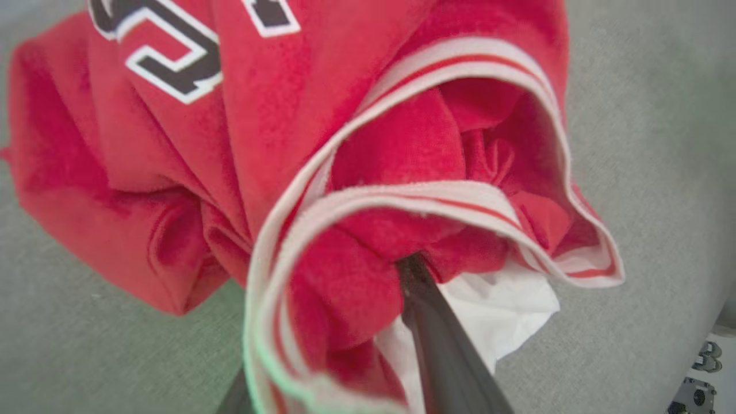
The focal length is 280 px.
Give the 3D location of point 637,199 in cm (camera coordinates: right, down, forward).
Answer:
(17.8, 0.1, 18.0)

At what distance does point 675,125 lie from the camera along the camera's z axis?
201mm

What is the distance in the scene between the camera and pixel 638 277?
17.0 cm

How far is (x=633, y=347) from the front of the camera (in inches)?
6.35

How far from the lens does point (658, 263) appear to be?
174 mm

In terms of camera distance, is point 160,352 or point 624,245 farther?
point 624,245

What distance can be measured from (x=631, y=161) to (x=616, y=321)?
10.5 centimetres

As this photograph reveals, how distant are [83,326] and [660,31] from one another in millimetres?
435

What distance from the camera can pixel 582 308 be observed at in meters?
0.159

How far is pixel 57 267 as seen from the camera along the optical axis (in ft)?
0.421

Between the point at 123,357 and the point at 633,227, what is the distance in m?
0.291

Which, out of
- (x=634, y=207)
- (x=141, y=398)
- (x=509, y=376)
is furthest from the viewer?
(x=634, y=207)

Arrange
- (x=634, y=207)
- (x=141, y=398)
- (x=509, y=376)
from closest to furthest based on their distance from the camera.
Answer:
(x=141, y=398) < (x=509, y=376) < (x=634, y=207)

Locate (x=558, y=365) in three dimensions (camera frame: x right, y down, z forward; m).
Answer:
(0.106, 0.092, 0.151)

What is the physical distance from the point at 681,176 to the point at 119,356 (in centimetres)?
35.6

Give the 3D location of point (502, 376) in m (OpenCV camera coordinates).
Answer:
(0.070, 0.092, 0.144)

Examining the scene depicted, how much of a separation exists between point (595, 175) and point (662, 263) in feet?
0.243

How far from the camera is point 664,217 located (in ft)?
0.596

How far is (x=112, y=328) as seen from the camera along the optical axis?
12.4 cm

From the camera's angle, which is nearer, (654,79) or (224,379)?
(224,379)

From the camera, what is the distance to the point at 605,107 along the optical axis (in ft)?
0.615

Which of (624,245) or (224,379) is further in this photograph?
(624,245)

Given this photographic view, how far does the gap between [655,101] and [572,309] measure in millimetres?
174
